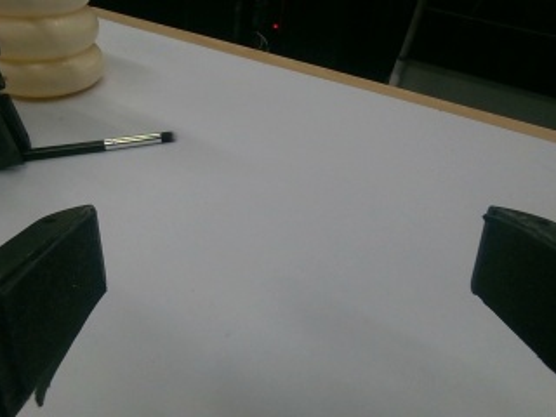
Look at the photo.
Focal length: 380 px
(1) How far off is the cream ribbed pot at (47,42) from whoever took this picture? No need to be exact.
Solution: The cream ribbed pot at (47,42) sits 28 cm from the camera.
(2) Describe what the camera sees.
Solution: Two dark gripper fingers reach in from the left and right edges over a mostly bare white tabletop. A cream ribbed object and a thin black brush-like item with a silvery section are at the upper left. The table has a light brown edge, and the area behind it is dark.
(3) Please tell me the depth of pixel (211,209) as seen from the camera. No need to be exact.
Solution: The range from the camera to pixel (211,209) is 23 cm.
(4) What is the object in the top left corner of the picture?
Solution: It is a cream-coloured, rounded object with thick ribs, like a ribbed pot.
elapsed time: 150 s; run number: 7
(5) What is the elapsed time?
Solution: 150 s
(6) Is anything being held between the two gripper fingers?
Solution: No, nothing is.
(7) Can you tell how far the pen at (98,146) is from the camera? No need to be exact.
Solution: The pen at (98,146) sits 26 cm from the camera.
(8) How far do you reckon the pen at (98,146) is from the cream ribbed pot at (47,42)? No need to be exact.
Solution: A string stretched from the pen at (98,146) to the cream ribbed pot at (47,42) would measure 11 cm.
